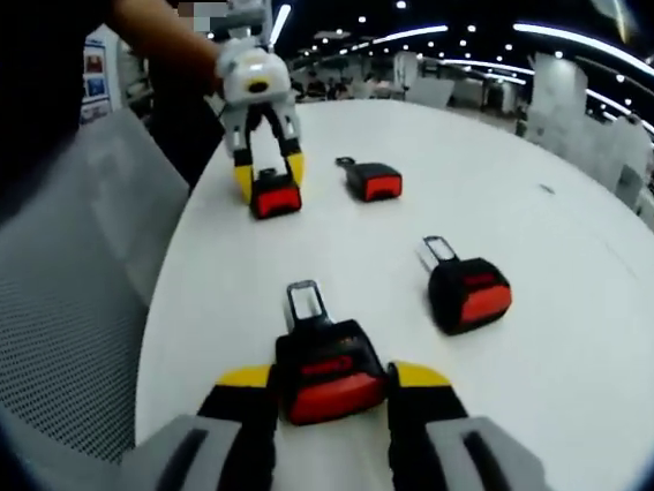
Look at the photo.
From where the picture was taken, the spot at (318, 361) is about 100 mm away.
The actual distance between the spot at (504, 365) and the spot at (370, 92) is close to 5778 mm.
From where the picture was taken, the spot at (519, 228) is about 219 mm away.
